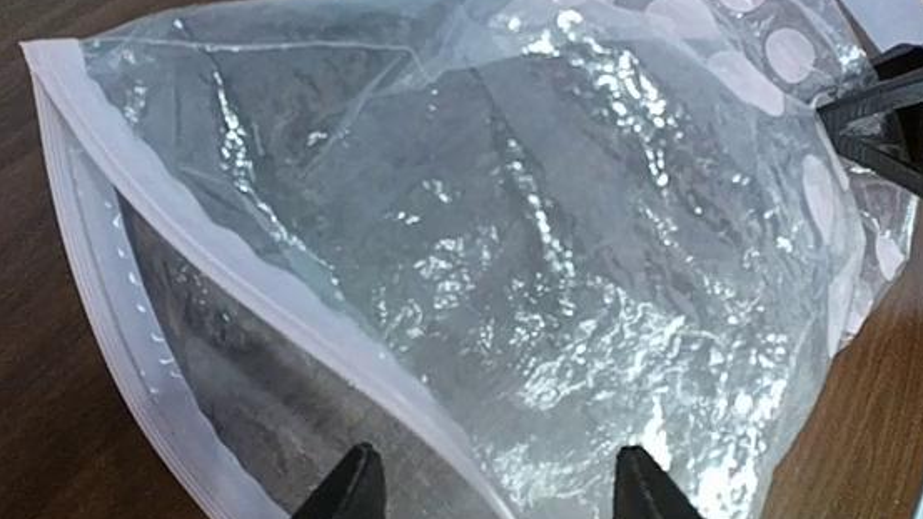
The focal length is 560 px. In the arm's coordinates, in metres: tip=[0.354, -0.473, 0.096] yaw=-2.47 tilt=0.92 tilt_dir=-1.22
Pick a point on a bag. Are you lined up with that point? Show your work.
Bag: pixel (506, 227)
Where the gripper would land, going straight down: (400, 449)
Error right in the image ≈ 0.033 m
Error up in the image ≈ 0.076 m
Image right, in the arm's axes = (cos(yaw), sin(yaw)) = (cos(-2.47), sin(-2.47)) = (-0.783, -0.622)
Image up, in the arm's axes = (-sin(yaw), cos(yaw)) = (0.622, -0.783)
Move = error right · image right + error up · image up = 0.033 · (-0.783, -0.622) + 0.076 · (0.622, -0.783) = (0.021, -0.080) m
Goal = tip + move = (0.354, -0.473) + (0.021, -0.080) = (0.375, -0.553) m
Distance to move = √(0.021² + (-0.080)²) = 0.083 m
Lined up (within 0.02 m)? 0.083 ≥ 0.02, so no
